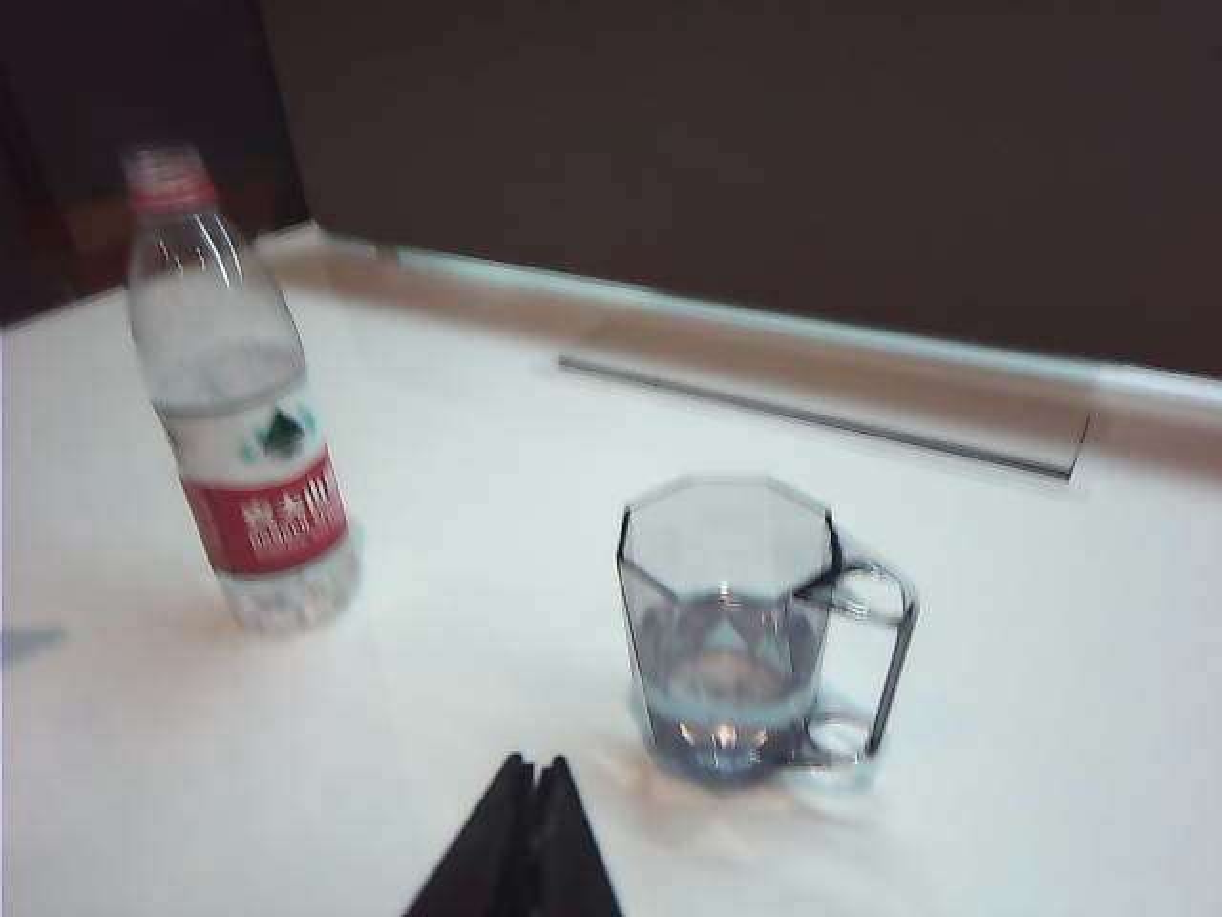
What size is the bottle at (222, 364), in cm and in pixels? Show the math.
Physical size: about 22.2 cm
Opposite edges: (162, 147), (296, 627)
Apparent size = sqrt((296 - 162)^2 + (627 - 147)^2) = 498 px
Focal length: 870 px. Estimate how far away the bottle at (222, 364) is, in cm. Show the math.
Distance = focal length * physical size / apparent size = 870 * 22.2 / 498 = 38.8 cm
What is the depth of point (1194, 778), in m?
0.333
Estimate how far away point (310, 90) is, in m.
0.858
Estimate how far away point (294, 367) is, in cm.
38.2
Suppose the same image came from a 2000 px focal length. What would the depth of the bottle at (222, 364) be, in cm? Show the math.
Distance = focal length * physical size / apparent size = 2000 * 22.2 / 498 = 89.2 cm
